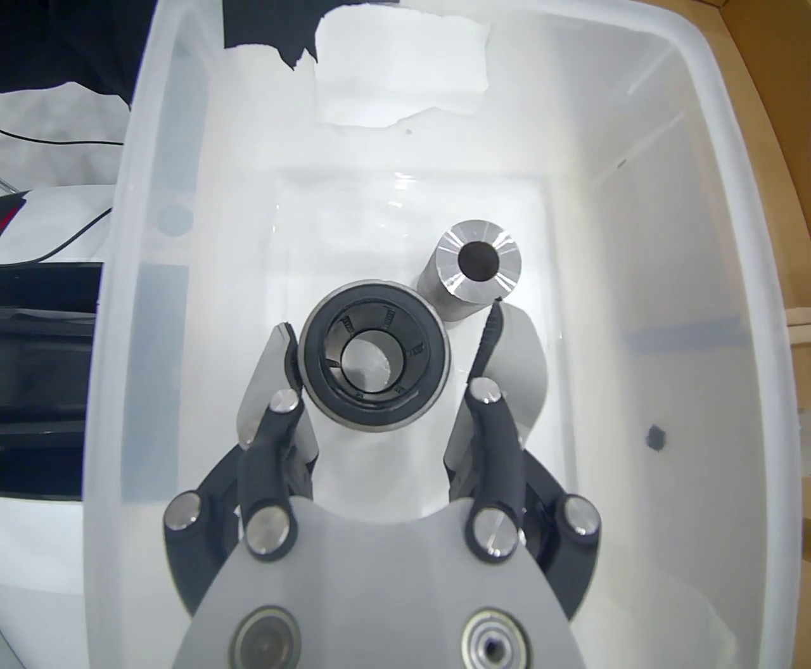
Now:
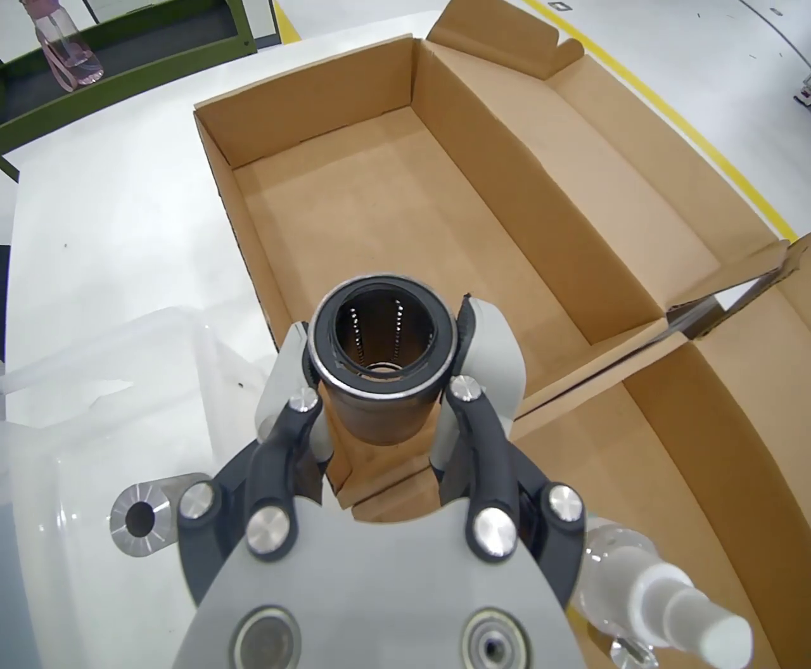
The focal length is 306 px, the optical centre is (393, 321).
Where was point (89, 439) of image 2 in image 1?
[326, 179]
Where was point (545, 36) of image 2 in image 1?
out of view
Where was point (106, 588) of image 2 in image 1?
hidden
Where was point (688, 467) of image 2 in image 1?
out of view
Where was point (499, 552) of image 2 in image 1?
on the gripper
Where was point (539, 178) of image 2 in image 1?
out of view
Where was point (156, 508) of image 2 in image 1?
[503, 256]
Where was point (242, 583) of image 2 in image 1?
on the gripper
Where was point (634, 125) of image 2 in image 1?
out of view
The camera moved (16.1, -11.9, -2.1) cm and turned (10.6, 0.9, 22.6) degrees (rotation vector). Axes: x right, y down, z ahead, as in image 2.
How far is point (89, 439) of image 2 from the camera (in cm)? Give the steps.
Match in image 1: (326, 179)
Lens distortion: too large to triangulate
Depth ≈ 21.7 cm
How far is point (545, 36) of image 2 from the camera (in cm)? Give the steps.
Match in image 1: out of view, so can't triangulate
Depth ≈ 31.1 cm
